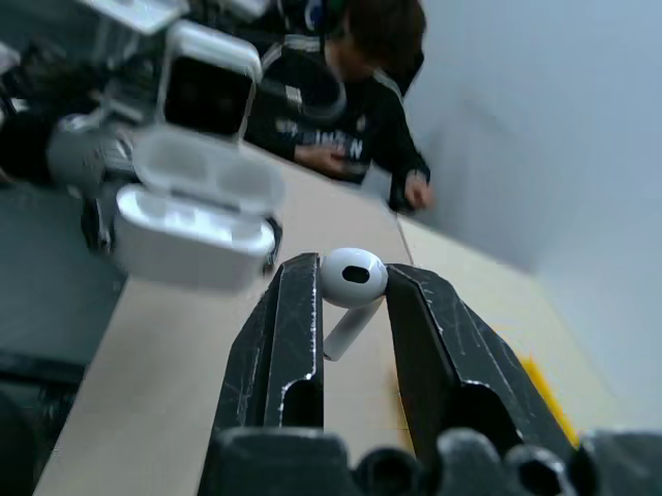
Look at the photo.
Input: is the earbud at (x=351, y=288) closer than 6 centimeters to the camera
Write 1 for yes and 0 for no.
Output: 0
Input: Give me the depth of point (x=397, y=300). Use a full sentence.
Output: Point (x=397, y=300) appears at a camera distance of 9 centimeters.
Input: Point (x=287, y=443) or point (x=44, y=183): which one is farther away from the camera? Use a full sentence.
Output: In this photo, of point (x=287, y=443) and point (x=44, y=183), the more distant one is point (x=44, y=183).
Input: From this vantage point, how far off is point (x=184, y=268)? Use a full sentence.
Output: Relative to the camera, point (x=184, y=268) sits at a depth of 14 centimeters.
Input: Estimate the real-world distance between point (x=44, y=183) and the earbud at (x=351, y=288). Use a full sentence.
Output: Between point (x=44, y=183) and the earbud at (x=351, y=288), the distance is 32 centimeters.
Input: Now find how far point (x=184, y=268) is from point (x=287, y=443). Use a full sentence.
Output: The distance from point (x=287, y=443) to point (x=184, y=268) is 10 centimeters.
